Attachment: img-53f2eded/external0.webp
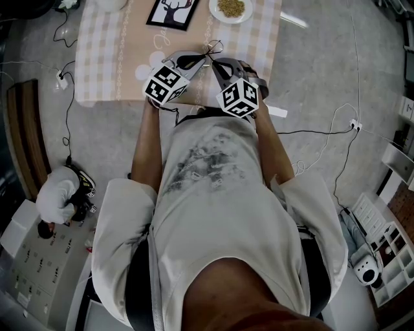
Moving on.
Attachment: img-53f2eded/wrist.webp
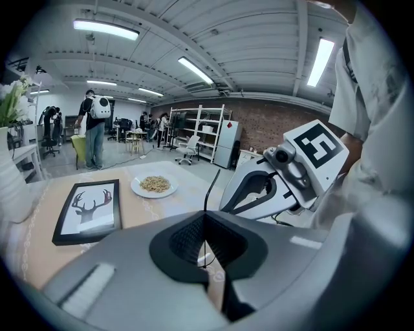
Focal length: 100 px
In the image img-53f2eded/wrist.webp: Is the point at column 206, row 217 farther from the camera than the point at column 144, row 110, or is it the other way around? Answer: the point at column 144, row 110
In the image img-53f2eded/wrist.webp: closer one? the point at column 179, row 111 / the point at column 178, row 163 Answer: the point at column 178, row 163
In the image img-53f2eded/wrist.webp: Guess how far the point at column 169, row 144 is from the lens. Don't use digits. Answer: four hundred forty-eight centimetres
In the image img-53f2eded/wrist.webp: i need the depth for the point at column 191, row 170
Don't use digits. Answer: two hundred fifty-five centimetres
